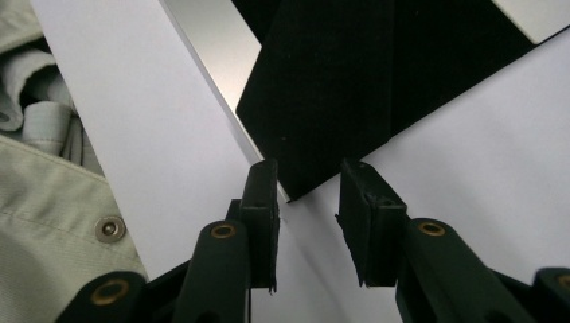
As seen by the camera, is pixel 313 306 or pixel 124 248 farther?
pixel 124 248

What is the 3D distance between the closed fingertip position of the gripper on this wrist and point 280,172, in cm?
1.2

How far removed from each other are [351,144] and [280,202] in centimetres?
4.1

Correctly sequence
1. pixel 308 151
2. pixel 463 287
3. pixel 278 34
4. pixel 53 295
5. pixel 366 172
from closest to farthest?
1. pixel 463 287
2. pixel 366 172
3. pixel 308 151
4. pixel 278 34
5. pixel 53 295

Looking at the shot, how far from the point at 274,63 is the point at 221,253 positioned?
0.105m

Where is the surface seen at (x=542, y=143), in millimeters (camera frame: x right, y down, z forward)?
(113, -8, 127)

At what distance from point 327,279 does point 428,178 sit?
6.2 cm

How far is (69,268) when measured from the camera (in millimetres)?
171

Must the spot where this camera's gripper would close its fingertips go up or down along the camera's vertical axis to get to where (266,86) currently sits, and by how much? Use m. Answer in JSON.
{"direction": "up", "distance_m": 0.042}

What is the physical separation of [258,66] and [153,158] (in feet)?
0.223

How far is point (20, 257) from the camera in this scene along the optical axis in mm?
162

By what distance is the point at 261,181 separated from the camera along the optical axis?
0.085m

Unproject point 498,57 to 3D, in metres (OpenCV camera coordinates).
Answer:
(0.098, -0.048, 0.133)

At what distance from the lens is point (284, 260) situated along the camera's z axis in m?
0.127

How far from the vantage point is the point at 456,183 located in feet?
0.418

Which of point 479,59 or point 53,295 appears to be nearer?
point 479,59

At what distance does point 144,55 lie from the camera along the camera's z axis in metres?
0.154

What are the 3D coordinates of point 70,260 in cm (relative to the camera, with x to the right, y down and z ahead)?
(-12.7, 5.8, 17.1)

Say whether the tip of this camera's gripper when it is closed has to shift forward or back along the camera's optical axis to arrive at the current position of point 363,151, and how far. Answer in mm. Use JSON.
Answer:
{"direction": "forward", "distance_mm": 19}

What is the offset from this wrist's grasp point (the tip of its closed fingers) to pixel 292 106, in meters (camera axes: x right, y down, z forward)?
(-0.006, -0.030, 0.013)

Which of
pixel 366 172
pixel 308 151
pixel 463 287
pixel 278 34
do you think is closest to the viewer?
pixel 463 287

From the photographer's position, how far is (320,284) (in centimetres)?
12.4

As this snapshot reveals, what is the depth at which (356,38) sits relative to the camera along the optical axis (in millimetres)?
140

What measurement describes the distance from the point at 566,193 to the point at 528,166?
1.7 cm

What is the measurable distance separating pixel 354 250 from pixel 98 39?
17.0 centimetres

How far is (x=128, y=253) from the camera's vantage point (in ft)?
0.593

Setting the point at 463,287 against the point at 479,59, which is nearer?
the point at 463,287
